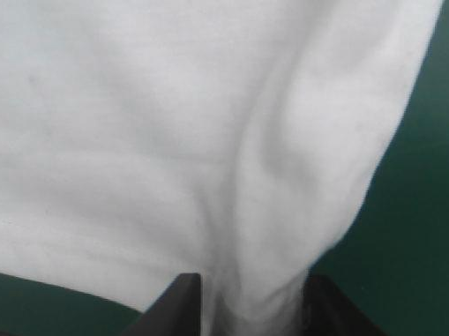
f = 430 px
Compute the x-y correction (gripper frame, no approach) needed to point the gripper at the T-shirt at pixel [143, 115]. Left: 0.030 m / up: 0.050 m.
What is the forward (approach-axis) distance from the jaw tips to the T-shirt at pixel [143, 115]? About 0.017 m.
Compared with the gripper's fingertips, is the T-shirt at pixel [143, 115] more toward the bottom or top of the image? Top.
